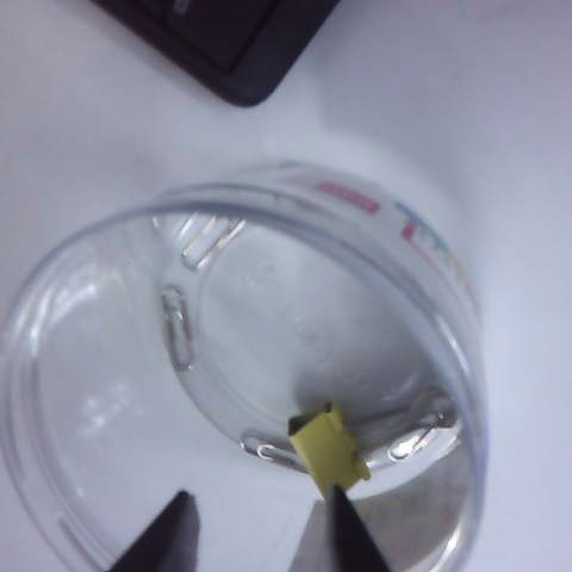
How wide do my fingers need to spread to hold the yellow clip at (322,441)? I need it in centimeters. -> Roughly 1.6 cm.
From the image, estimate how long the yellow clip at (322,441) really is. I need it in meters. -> Roughly 0.024 m.
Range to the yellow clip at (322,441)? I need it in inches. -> Roughly 6.2 in.
